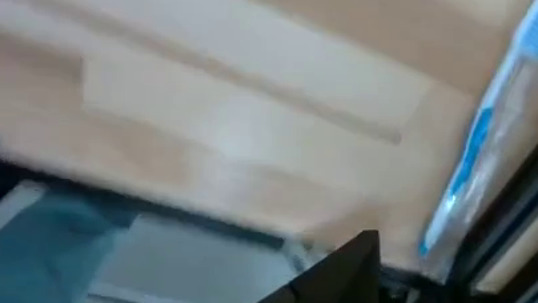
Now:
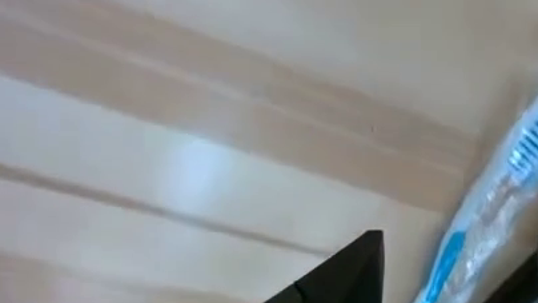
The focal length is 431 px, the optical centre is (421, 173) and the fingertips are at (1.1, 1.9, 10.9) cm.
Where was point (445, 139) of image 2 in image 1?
[479, 28]
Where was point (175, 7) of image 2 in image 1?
out of view
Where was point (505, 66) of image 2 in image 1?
out of view
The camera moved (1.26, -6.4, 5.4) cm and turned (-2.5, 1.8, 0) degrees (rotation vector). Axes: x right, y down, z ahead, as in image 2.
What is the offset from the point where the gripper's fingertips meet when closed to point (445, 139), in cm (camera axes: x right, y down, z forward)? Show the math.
Same point in image 1: (479, 28)
Lens distortion: small
Corrected for the turn = (479, 28) rotated by (2.5, -1.8, 0) degrees = (466, 7)
Disparity in y = 7 - 139 = -132 px
Pixels from centre = 7 - 173 = -166 px
Depth = (focal length × move down - pixels from centre × move ahead) / disparity = (431 × (-6.4) - (-166) × 5.4) / (-132) = (-2758.4 - (-896.4)) / (-132) = -1862 / (-132) = 14.1 cm
Right of the camera = (x - centre x) × depth / focal length = (445 - 421) × 14.1 / 431 = 0.8 cm
Down from the camera = (y - centre y) × depth / focal length = (139 - 173) × 14.1 / 431 = -1.1 cm
Offset = (right, down, depth) - fingertips = (0.8, -1.1, 14.1) - (1.1, 1.9, 10.9) = (-0.3, -3.0, 3.2) cm
Between the fingers? no
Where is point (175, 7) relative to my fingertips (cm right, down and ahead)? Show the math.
Same point in image 1: out of view, so can't triangulate
Depth ≈ 10.7 cm
Right of the camera = (x - centre x) × depth / focal length = (175 - 421) × 10.7 / 431 = -6.1 cm
Down from the camera = (y - centre y) × depth / focal length = (7 - 173) × 10.7 / 431 = -4.1 cm
Offset = (right, down, depth) - fingertips = (-6.1, -4.1, 10.7) - (1.1, 1.9, 10.9) = (-7.2, -6.0, -0.2) cm
Between the fingers? no
